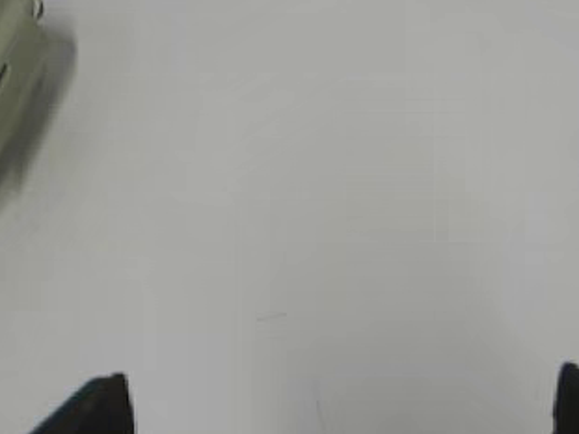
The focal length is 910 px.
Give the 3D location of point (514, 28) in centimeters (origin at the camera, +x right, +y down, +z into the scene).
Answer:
(12.0, -10.0, 48.4)

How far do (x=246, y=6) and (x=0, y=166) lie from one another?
160mm

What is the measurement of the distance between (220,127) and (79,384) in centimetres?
14.9

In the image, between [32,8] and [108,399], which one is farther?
[32,8]

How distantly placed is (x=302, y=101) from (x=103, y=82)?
108 millimetres

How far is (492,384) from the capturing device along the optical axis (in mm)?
360

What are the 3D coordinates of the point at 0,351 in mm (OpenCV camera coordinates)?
(-122, 57, 398)

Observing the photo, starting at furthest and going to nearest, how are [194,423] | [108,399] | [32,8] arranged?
[32,8] > [194,423] > [108,399]

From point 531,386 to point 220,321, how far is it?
0.13m

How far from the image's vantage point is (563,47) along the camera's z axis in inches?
18.54

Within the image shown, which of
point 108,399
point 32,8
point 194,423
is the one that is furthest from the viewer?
point 32,8

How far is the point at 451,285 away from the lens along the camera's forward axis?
0.39 m

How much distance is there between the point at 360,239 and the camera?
41.1 centimetres

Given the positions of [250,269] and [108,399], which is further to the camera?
[250,269]

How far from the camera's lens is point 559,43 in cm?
47.3

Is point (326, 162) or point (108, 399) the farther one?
point (326, 162)

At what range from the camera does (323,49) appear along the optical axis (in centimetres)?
49.1

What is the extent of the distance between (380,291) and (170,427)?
10.5 centimetres

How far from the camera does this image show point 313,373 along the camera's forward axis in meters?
0.37

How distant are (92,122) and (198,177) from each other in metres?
0.07

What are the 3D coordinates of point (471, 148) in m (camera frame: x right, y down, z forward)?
(0.088, -0.033, 0.436)

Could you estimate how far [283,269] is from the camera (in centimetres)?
40.6

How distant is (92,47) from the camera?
0.51 meters
